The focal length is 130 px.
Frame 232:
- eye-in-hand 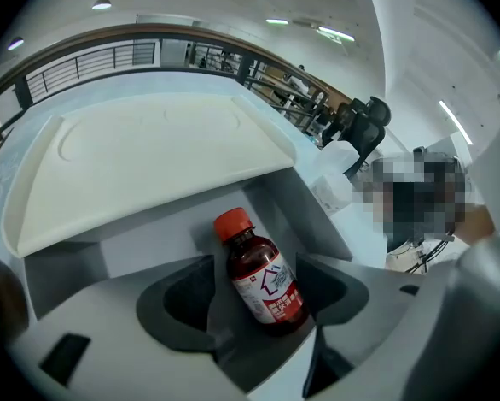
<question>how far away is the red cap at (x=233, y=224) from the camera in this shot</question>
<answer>Roughly 10.3 centimeters.</answer>
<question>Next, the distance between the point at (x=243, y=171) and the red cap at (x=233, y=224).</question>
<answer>Roughly 4.3 centimeters.</answer>
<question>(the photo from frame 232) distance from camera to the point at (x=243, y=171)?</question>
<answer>Roughly 10.1 centimeters.</answer>
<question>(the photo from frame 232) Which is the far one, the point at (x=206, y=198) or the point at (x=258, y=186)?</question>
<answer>The point at (x=258, y=186).</answer>
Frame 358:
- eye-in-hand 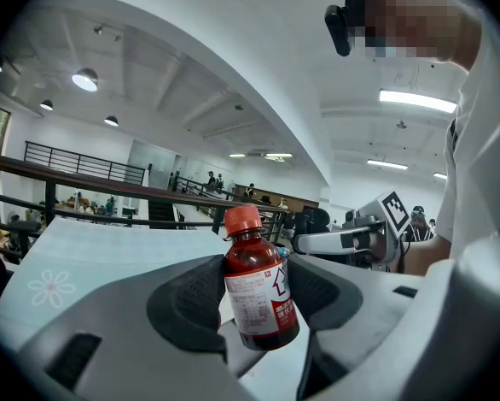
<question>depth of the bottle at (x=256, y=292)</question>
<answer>Roughly 7.8 centimeters.</answer>
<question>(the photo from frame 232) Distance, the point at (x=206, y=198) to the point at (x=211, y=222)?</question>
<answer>Roughly 2.9 centimeters.</answer>
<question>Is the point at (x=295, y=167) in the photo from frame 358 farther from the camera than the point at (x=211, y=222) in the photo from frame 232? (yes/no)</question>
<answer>Yes.</answer>
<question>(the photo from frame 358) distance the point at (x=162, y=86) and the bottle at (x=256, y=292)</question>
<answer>Roughly 535.1 centimeters.</answer>
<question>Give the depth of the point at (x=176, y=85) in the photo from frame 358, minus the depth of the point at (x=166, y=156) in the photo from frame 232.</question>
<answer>269.8 centimeters.</answer>
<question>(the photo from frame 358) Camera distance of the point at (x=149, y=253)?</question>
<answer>Roughly 49.6 centimeters.</answer>
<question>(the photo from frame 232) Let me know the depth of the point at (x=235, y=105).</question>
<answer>Roughly 14.8 centimeters.</answer>
